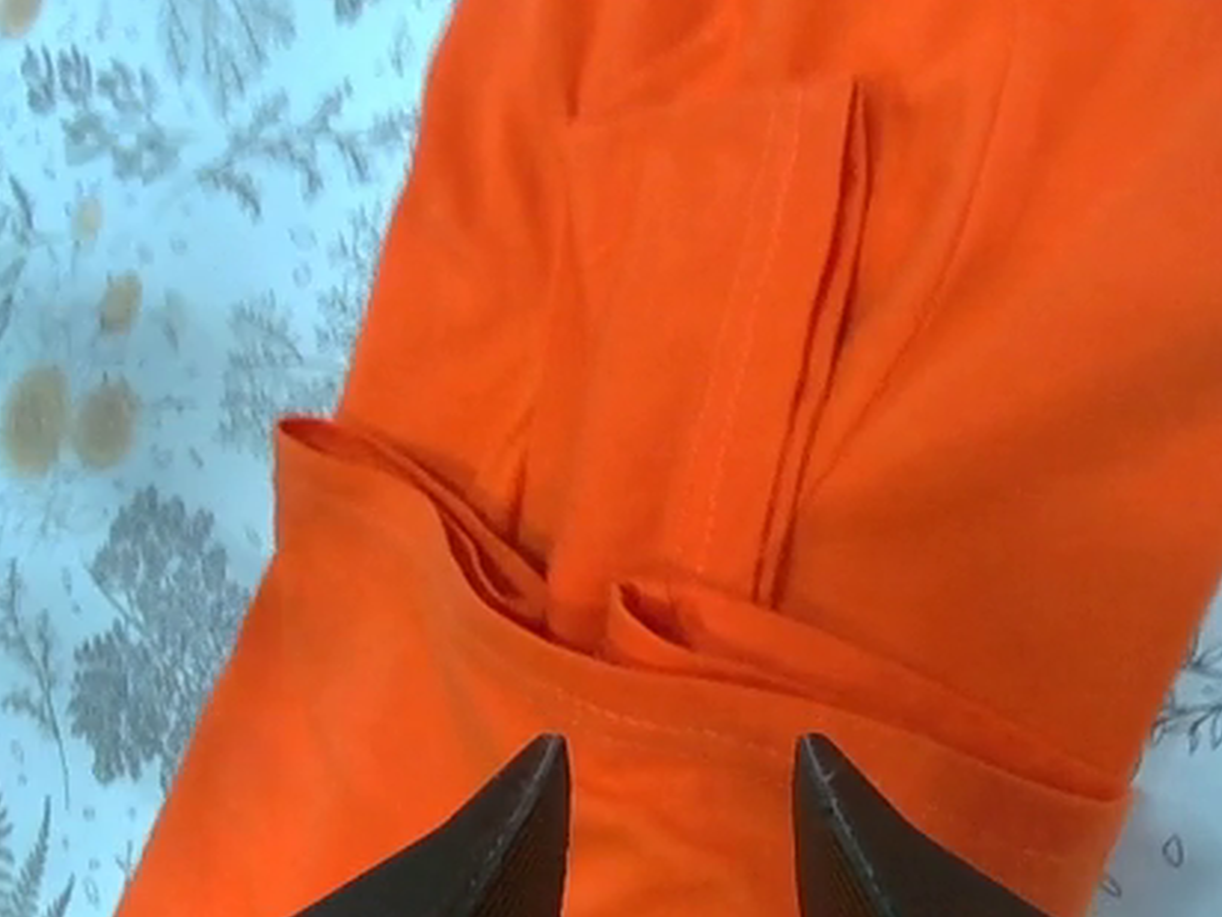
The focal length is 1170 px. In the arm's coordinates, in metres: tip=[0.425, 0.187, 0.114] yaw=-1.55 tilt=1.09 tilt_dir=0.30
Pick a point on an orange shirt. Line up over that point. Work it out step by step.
Orange shirt: at (861, 286)
Where the gripper would land: (902, 769)
Error right in the image ≈ 0.000 m
Error up in the image ≈ 0.094 m
Image right, in the arm's axes = (cos(yaw), sin(yaw)) = (cos(-1.55), sin(-1.55)) = (0.021, -1.000)
Image up, in the arm's axes = (-sin(yaw), cos(yaw)) = (1.000, 0.021)
Move = error right × image right + error up × image up = 0.000 × (0.021, -1.000) + 0.094 × (1.000, 0.021) = (0.094, 0.002) m
Target = tip + move = (0.425, 0.187) + (0.094, 0.002) = (0.519, 0.189) m
Length of the move = √(0.094² + 0.002²) = 0.094 m
Lined up to begin with (within 0.02 m)? 0.094 ≥ 0.02, so no
